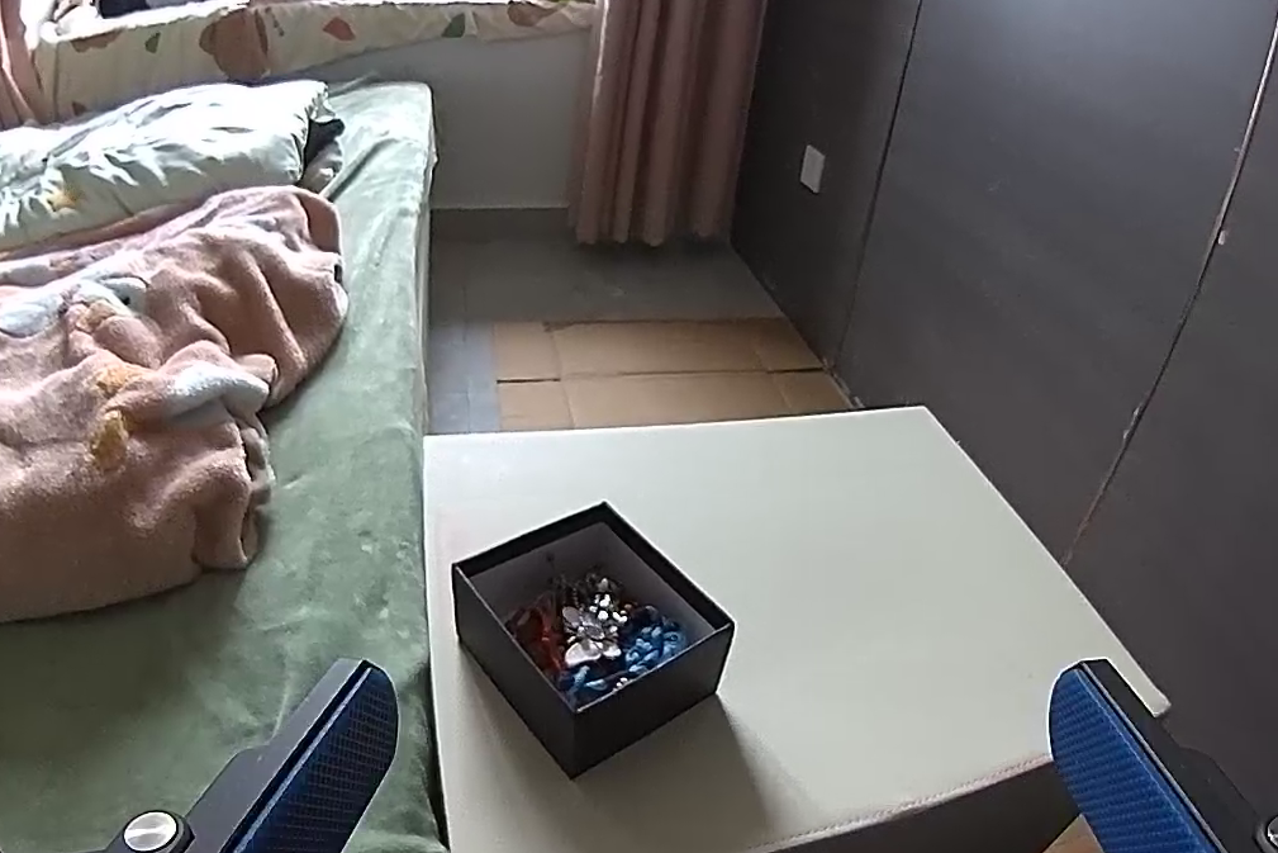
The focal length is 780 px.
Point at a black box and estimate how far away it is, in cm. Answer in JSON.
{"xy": [561, 543], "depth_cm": 43.6}
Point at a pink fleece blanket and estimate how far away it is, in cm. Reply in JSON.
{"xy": [112, 371], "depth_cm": 40.9}
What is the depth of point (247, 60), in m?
1.455
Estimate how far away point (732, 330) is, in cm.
174.1
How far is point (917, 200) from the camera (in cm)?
127.7
